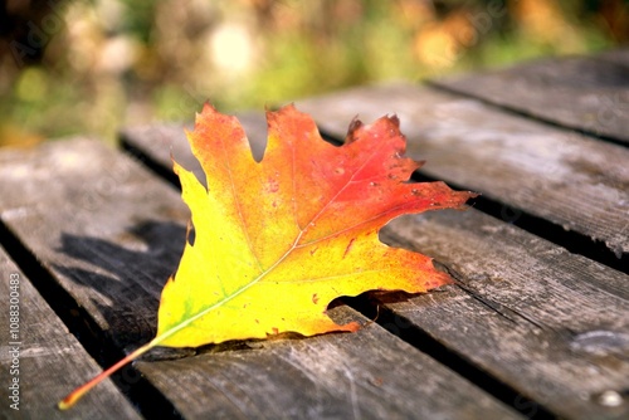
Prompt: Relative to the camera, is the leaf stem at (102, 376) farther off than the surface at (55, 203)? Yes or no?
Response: no

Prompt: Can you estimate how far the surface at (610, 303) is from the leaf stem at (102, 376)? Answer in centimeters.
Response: My estimate is 19.6 centimeters.

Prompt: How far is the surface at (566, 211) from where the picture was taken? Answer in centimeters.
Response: I'd say 58.9 centimeters.

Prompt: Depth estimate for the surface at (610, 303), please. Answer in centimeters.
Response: That's 50.0 centimeters.

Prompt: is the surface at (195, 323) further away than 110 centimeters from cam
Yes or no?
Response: no

